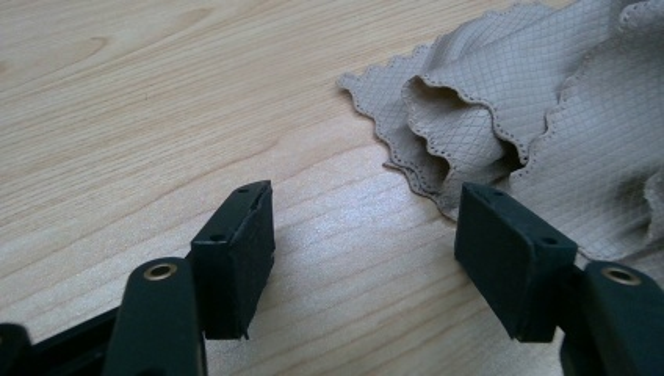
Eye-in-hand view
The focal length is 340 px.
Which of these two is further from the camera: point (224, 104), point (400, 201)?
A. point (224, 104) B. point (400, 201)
A

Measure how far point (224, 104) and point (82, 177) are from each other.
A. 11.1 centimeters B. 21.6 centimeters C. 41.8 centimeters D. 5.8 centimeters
D

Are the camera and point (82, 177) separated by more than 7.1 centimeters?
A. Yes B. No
A

